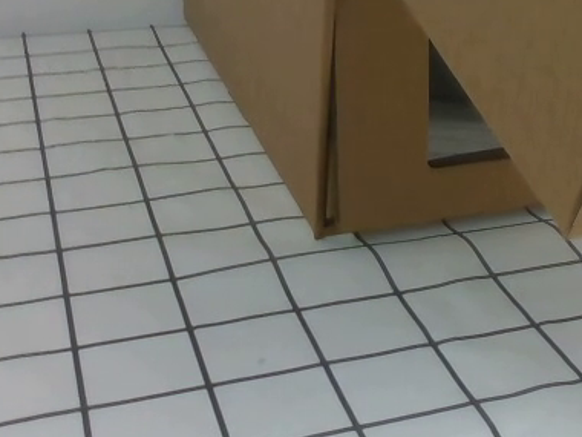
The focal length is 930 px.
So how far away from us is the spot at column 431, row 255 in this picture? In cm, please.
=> 44.1 cm.
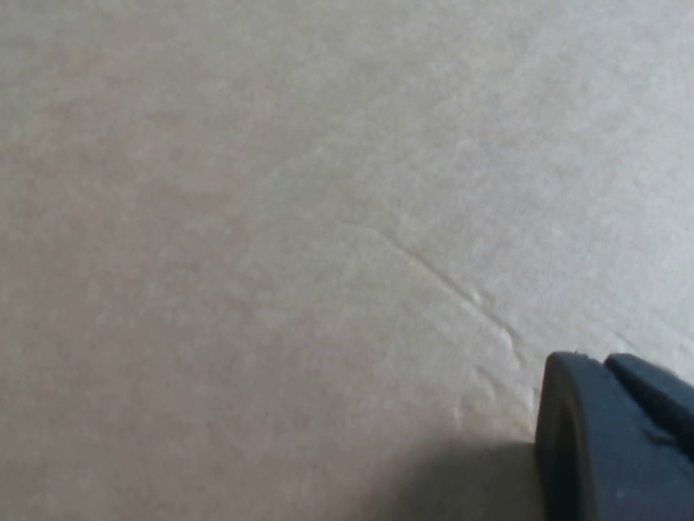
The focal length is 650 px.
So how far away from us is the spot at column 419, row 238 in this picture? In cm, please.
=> 15.7 cm.
